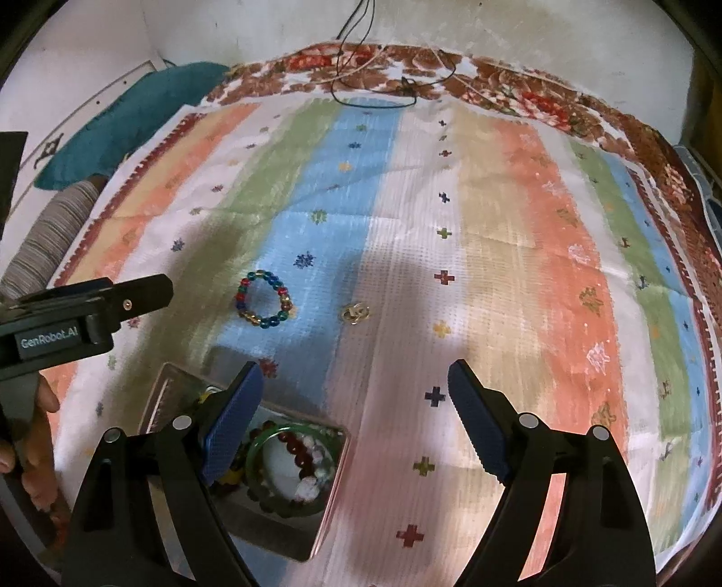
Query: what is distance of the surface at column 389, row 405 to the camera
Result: around 20.2 cm
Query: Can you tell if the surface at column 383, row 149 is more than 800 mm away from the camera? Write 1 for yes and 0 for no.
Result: 0
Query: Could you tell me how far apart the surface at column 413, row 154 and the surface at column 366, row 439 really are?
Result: around 37.2 cm
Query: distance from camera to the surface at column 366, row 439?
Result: around 19.0 cm
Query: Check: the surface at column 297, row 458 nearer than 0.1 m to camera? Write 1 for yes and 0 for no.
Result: 0
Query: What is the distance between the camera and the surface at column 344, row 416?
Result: around 20.1 cm
